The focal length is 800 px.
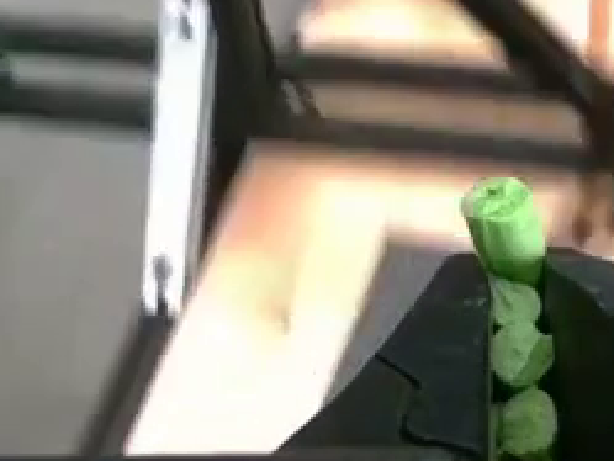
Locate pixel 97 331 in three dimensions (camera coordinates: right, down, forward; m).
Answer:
(-0.336, 0.161, 1.401)

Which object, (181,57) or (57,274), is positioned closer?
(181,57)

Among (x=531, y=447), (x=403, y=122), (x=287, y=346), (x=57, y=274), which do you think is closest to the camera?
(x=531, y=447)

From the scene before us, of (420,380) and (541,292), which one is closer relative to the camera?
(420,380)

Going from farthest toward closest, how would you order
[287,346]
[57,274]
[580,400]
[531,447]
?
[57,274], [287,346], [531,447], [580,400]

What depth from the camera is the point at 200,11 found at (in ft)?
1.27

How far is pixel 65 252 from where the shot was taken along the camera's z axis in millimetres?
1518

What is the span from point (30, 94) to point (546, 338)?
0.47 m

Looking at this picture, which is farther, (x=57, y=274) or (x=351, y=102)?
(x=57, y=274)

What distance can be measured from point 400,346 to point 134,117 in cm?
41.8

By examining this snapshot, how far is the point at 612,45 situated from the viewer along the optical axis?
0.48m

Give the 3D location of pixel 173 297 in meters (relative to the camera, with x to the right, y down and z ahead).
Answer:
(-0.063, 0.031, 0.408)

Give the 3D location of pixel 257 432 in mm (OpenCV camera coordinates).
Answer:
(-19, 86, 362)

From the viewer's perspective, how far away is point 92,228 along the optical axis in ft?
5.07

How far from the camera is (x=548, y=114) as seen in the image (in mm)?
433

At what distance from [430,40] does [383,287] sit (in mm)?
186

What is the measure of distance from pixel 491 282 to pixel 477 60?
392 mm

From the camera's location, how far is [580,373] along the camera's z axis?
0.07 metres

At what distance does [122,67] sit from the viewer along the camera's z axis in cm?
51.1

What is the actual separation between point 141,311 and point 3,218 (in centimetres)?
127.9

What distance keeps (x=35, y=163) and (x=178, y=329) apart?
1.37 metres

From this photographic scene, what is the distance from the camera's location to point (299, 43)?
1.698 feet

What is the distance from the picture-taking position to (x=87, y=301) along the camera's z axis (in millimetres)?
1445
